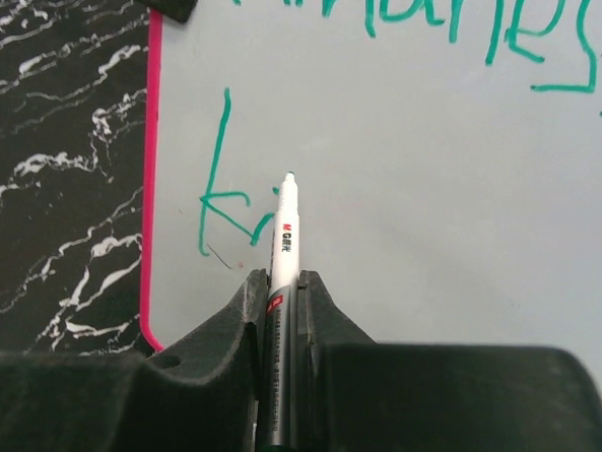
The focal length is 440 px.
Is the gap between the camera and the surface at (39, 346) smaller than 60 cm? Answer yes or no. Yes.
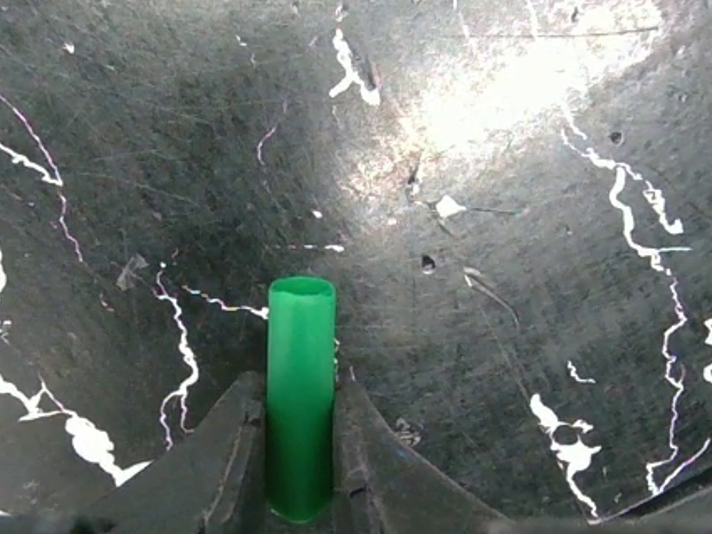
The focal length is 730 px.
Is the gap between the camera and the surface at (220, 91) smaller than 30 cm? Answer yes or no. Yes.
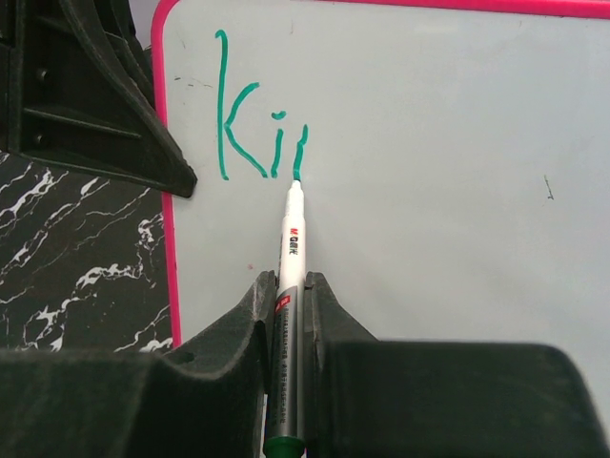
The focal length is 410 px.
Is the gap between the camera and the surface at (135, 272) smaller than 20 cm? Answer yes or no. No.
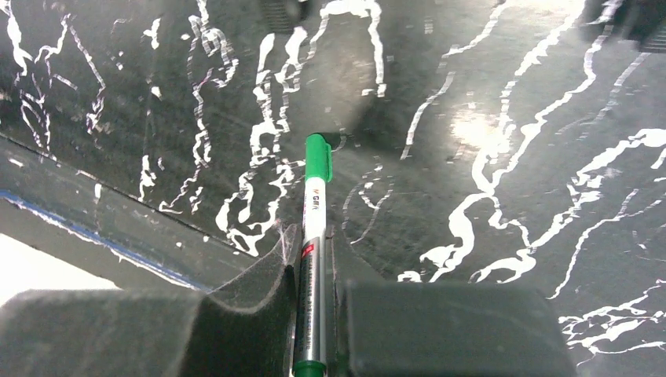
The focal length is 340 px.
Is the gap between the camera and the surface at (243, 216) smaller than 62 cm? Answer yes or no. Yes.
